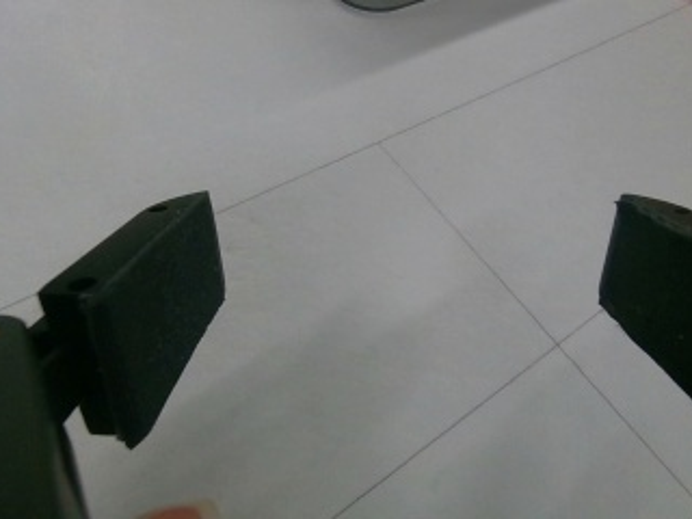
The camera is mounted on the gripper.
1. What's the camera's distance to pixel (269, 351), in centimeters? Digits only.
13.0
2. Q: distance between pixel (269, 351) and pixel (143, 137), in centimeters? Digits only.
9.2
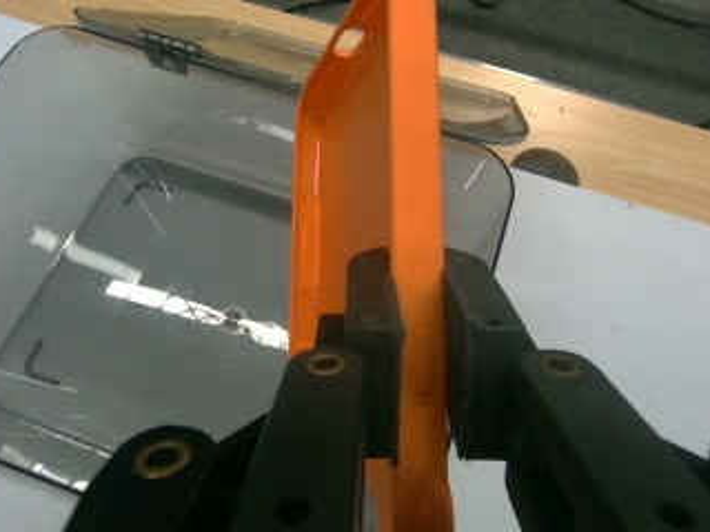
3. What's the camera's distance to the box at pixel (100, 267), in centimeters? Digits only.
28.3
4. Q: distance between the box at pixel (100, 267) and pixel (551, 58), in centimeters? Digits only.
128.9
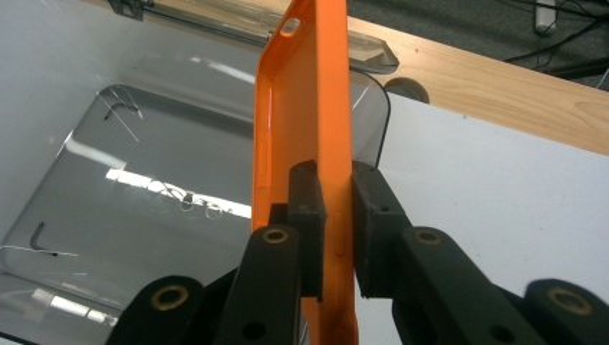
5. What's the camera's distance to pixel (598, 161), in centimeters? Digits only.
29.1
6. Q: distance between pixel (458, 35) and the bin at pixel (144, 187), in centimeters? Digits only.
134.7
